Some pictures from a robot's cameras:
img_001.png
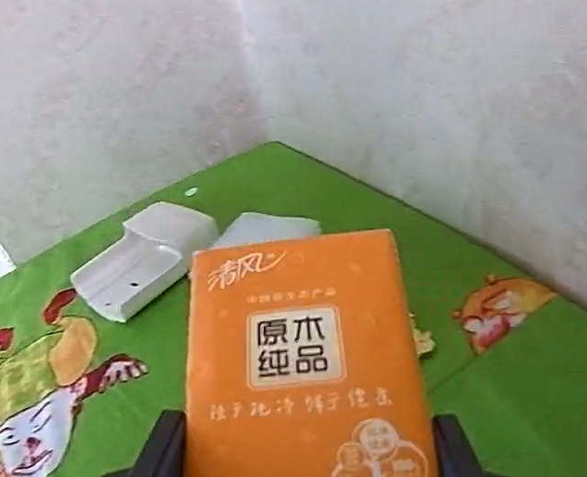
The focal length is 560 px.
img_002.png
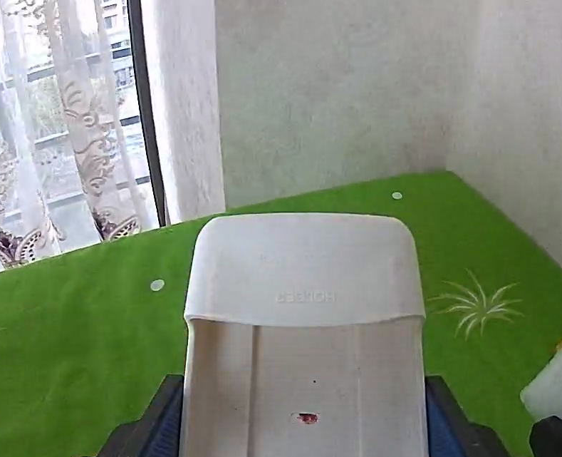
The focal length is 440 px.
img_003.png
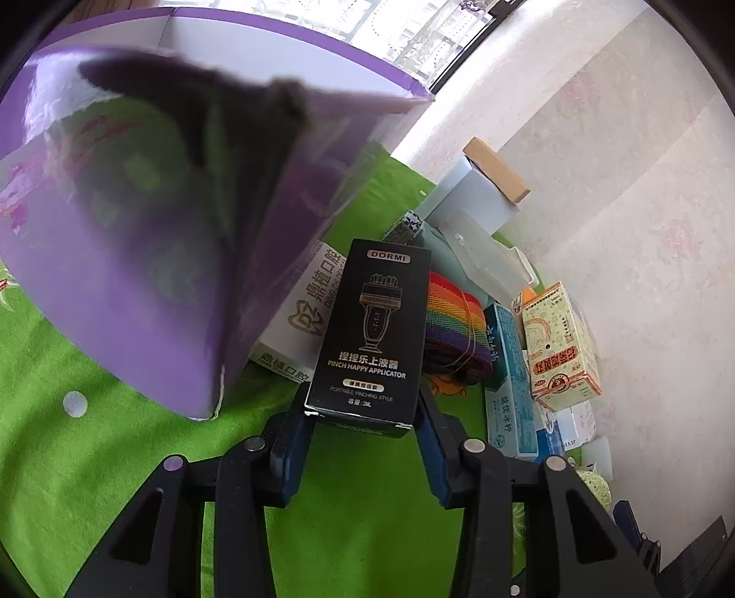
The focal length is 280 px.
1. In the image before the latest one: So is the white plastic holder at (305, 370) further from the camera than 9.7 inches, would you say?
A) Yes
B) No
B) No
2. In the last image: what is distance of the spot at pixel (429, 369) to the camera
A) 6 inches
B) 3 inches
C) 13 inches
A) 6 inches
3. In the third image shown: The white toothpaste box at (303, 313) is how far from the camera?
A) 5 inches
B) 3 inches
A) 5 inches
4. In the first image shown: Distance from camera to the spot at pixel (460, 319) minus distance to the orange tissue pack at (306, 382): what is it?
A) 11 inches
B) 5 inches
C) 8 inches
B) 5 inches
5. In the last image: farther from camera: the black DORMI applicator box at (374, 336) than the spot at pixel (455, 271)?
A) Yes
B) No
B) No
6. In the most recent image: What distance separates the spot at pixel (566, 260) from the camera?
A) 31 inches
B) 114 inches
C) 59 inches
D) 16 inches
D) 16 inches
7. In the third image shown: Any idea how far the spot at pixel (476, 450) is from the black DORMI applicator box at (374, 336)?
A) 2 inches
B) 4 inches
A) 2 inches
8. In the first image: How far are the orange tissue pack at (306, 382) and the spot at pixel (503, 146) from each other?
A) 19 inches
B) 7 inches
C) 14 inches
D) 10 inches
B) 7 inches
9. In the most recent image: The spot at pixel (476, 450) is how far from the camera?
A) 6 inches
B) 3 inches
B) 3 inches
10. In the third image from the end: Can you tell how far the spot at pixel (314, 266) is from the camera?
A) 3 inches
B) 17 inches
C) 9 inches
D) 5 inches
D) 5 inches
